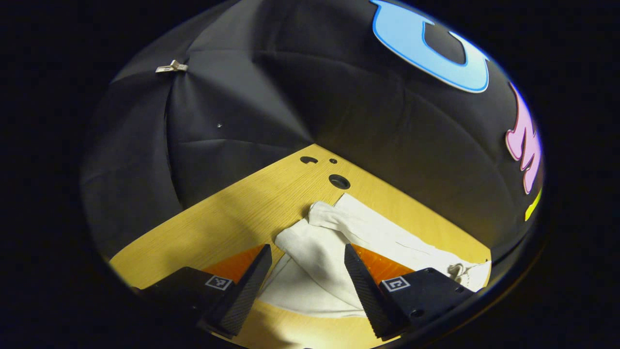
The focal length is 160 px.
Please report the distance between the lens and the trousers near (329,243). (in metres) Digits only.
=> 0.202
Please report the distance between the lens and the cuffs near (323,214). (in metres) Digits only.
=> 0.219
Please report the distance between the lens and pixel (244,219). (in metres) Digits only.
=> 0.192
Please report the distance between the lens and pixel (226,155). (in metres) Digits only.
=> 0.465
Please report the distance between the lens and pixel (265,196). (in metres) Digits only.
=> 0.245
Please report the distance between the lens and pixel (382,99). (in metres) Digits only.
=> 0.272
